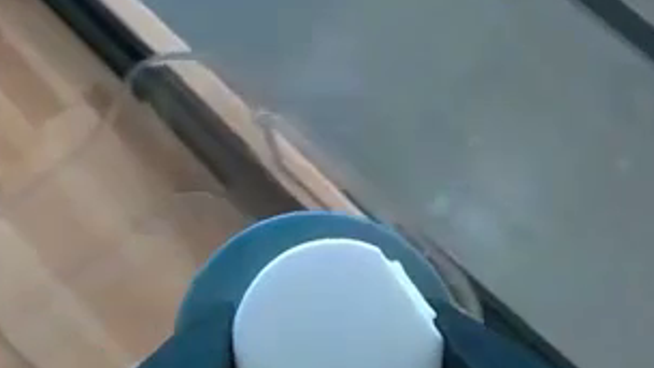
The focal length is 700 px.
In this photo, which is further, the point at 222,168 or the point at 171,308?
the point at 222,168

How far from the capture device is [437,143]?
4.497 ft

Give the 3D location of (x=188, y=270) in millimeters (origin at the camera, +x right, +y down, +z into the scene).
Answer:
(-70, 43, 347)

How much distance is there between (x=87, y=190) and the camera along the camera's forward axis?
35.6 cm

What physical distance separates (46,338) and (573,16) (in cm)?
144.4

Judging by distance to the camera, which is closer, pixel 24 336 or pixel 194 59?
pixel 24 336

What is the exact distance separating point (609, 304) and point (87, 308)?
3.790 ft

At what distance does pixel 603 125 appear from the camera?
4.728 ft

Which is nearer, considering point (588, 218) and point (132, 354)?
point (132, 354)

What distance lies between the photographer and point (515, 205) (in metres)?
1.34

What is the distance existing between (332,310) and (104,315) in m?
0.27

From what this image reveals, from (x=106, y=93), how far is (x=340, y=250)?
318 mm

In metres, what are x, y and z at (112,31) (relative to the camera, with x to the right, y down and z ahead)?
(-0.118, -0.084, 0.381)

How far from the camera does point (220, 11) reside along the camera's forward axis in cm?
141.8

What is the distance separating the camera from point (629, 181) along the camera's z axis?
1398 mm

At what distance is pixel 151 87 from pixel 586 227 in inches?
44.76

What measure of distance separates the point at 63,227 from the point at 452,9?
1.28m

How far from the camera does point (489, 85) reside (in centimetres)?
144.0

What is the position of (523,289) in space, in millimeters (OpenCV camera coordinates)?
(350, 190, 1277)

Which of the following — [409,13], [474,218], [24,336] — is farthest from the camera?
[409,13]

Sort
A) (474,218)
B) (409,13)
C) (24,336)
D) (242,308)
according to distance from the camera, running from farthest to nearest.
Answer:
(409,13) > (474,218) > (24,336) > (242,308)

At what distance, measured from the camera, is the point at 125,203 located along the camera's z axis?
356 mm

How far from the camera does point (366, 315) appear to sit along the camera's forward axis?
0.09 metres
